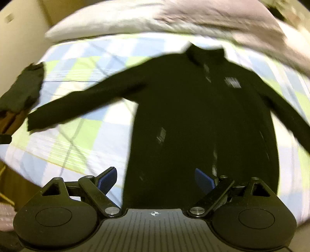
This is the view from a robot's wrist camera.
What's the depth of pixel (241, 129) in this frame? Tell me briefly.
Pixel (241, 129) is at a depth of 0.339 m.
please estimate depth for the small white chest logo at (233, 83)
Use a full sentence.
The small white chest logo at (233, 83) appears at a camera distance of 0.407 m.
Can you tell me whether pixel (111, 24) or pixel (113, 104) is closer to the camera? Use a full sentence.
Between pixel (111, 24) and pixel (113, 104), the lens is nearest to pixel (113, 104).
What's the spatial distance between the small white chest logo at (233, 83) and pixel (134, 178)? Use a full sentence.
Measured in 3D, the distance from the small white chest logo at (233, 83) to pixel (134, 178) is 0.433 m.
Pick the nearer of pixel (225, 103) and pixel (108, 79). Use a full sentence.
From the camera's viewpoint, the closer of pixel (225, 103) and pixel (108, 79) is pixel (225, 103).
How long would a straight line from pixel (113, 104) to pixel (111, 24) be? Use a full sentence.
The actual distance between pixel (113, 104) and pixel (111, 24) is close to 0.544 m.
